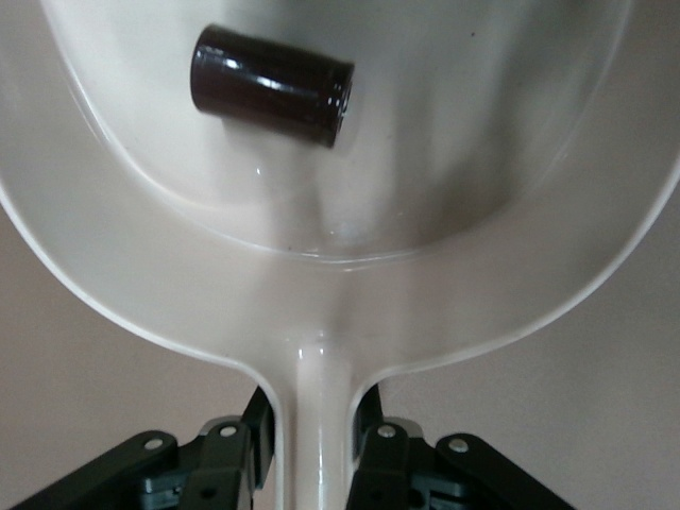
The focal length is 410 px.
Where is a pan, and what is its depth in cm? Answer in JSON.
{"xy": [425, 288], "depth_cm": 17.1}
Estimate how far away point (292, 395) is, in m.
0.145
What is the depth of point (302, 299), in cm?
17.5
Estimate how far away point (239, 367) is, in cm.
14.4
